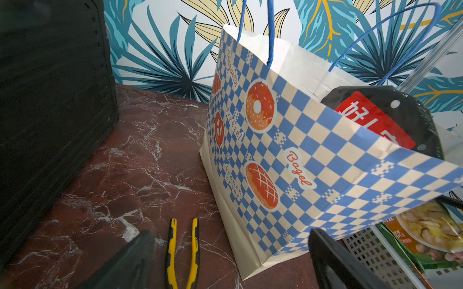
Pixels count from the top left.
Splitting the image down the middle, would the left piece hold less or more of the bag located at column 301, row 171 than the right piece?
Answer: less
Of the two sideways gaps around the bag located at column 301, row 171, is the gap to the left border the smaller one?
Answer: no
